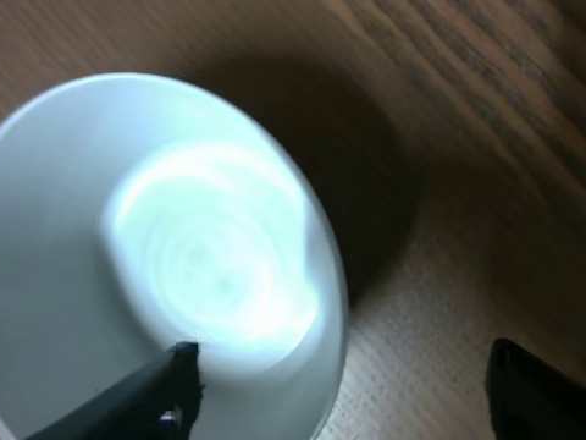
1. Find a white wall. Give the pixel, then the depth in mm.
Not found.
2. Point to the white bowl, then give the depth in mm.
column 149, row 257, 147 mm
